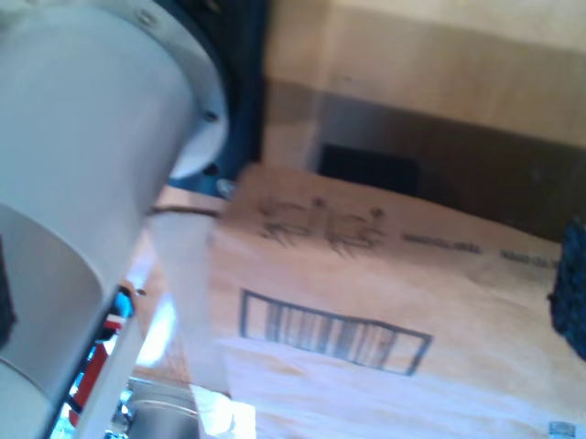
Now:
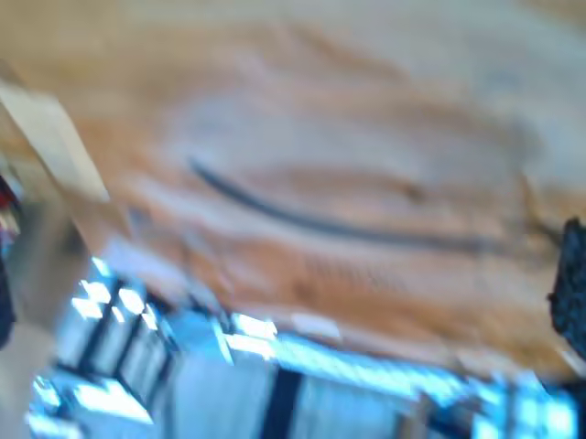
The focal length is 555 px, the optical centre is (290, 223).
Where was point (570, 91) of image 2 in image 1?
out of view
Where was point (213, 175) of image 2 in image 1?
out of view
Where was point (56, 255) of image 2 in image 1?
out of view
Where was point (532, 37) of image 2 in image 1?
out of view
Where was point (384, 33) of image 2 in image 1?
out of view
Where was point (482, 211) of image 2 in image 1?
out of view
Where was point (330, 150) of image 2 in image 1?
out of view
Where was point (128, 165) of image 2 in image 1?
out of view
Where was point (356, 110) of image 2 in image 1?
out of view
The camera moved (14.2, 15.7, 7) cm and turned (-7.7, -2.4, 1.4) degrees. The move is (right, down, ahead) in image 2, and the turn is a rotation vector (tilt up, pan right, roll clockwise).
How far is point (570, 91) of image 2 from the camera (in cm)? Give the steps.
In image 1: out of view, so can't triangulate
Estimated depth: about 23.9 cm
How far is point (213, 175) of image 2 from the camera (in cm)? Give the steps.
In image 1: out of view, so can't triangulate
Estimated depth: about 38.1 cm
